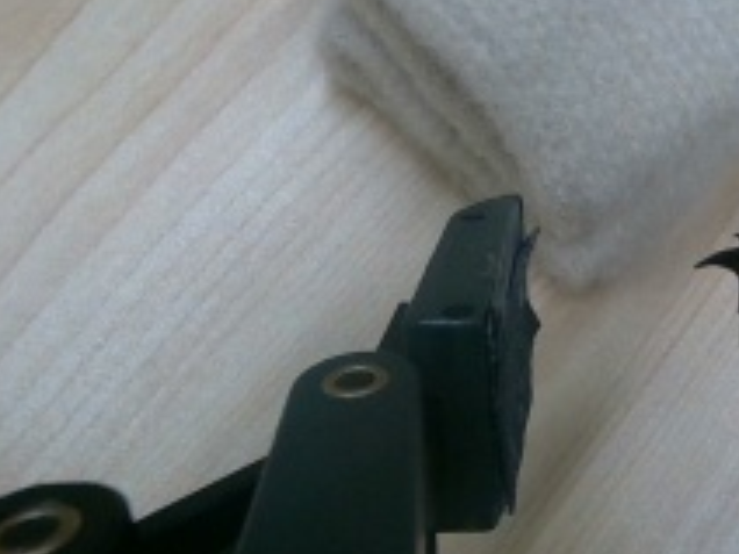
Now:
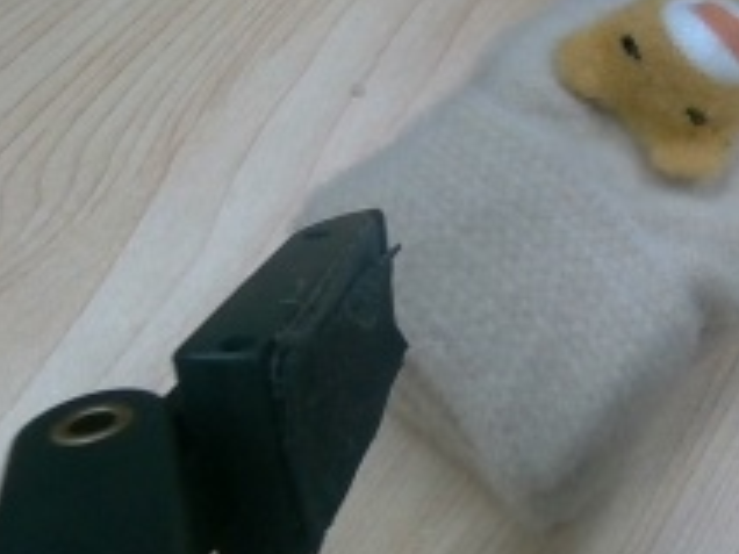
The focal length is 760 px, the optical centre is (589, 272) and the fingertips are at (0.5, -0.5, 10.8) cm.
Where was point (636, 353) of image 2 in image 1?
[706, 74]
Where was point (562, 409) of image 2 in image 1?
[620, 127]
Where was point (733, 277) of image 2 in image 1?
out of view
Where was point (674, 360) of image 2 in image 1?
out of view
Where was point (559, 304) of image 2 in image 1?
[620, 11]
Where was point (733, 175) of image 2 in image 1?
out of view
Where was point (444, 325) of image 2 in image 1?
[488, 26]
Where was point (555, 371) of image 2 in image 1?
[614, 84]
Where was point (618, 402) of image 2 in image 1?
[683, 126]
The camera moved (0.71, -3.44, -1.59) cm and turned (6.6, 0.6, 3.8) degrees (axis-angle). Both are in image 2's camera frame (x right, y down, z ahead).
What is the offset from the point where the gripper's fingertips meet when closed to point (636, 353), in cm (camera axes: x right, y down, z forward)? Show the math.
Match in image 1: (706, 74)
Lens distortion: small
Without the rotation = (706, 74) rotated by (-6.6, -0.6, -3.8) degrees = (685, 159)
Shift in y = 159 - 353 = -194 px
Pixels from centre = 159 - 272 = -113 px
Depth = (focal length × move down - pixels from centre × move ahead) / shift = (760 × (-3.44) - (-113) × (-1.59)) / (-194) = (-2614.4 - 179.67) / (-194) = -2794.07 / (-194) = 14.4 cm
Right of the camera = (x - centre x) × depth / focal length = (636 - 589) × 14.4 / 760 = 0.9 cm
Down from the camera = (y - centre y) × depth / focal length = (353 - 272) × 14.4 / 760 = 1.5 cm
From the fingertips = (right, down, depth) - fingertips = (0.9, 1.5, 14.4) - (0.5, -0.5, 10.8) = (0.4, 2.0, 3.6) cm
Between the fingers? no
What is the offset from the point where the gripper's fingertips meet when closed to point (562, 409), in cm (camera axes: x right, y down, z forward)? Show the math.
Match in image 1: (620, 127)
Lens distortion: small
Without the rotation = (620, 127) rotated by (-6.6, -0.6, -3.8) degrees = (605, 215)
Shift in y = 215 - 409 = -194 px
Pixels from centre = 215 - 272 = -57 px
Depth = (focal length × move down - pixels from centre × move ahead) / shift = (760 × (-3.44) - (-57) × (-1.59)) / (-194) = (-2614.4 - 90.63) / (-194) = -2705.03 / (-194) = 13.9 cm
Right of the camera = (x - centre x) × depth / focal length = (562 - 589) × 13.9 / 760 = -0.5 cm
Down from the camera = (y - centre y) × depth / focal length = (409 - 272) × 13.9 / 760 = 2.5 cm
From the fingertips = (right, down, depth) - fingertips = (-0.5, 2.5, 13.9) - (0.5, -0.5, 10.8) = (-1.0, 3.0, 3.1) cm
Between the fingers? no
